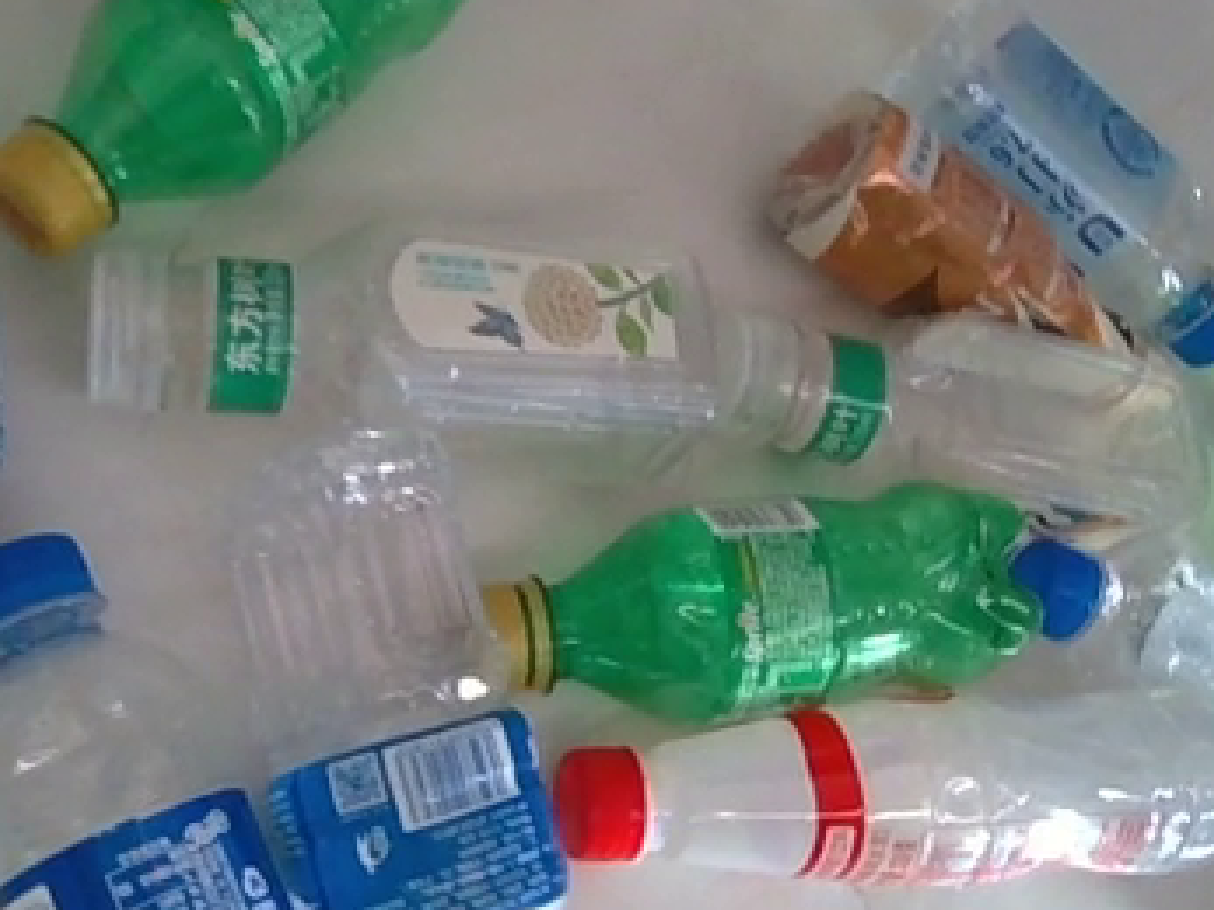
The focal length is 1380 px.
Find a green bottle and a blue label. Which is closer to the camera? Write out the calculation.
Green bottle: pixel (215, 57), depth ≈ 34.4 cm
Blue label: pixel (418, 841), depth ≈ 29.9 cm
Comparison: 29.9 < 34.4
Closer to the camera: blue label
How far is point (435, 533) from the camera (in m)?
0.326
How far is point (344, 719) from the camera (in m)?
0.308
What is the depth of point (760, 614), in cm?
36.1
